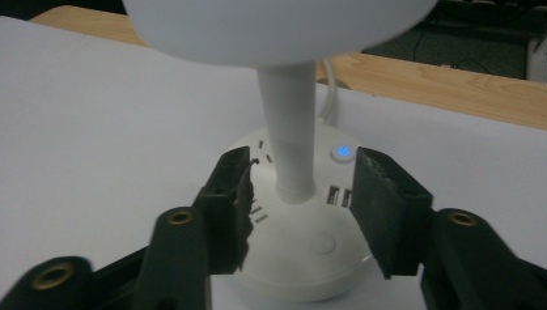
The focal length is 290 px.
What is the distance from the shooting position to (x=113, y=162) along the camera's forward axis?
23.8cm

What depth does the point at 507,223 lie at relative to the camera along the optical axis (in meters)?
0.179

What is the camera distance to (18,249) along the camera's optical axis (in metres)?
0.194

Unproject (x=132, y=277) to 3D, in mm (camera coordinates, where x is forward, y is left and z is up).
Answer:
(67, 33, -29)

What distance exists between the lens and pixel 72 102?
0.296 m

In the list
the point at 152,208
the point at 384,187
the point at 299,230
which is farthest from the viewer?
the point at 152,208

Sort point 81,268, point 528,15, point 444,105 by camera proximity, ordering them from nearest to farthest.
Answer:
point 81,268, point 444,105, point 528,15

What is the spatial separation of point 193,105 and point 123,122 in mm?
67

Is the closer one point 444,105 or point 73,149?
point 73,149

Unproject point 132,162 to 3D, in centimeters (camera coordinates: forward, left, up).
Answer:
(23.6, 11.7, -0.7)

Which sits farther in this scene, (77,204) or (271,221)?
(77,204)

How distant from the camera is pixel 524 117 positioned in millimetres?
258

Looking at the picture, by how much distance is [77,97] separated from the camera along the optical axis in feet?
0.988

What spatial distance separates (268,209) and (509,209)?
0.159 metres

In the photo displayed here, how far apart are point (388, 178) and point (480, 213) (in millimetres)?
149

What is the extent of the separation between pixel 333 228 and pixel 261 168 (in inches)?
2.33

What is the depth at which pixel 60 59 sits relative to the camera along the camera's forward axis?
35.5cm

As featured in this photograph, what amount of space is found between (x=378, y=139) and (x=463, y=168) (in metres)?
0.063

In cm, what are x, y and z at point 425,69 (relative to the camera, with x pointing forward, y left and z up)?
(31.6, -17.0, 9.5)

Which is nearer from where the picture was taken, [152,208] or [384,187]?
[384,187]

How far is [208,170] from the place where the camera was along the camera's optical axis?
22.4cm

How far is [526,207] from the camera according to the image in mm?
185

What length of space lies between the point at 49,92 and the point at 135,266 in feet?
1.108
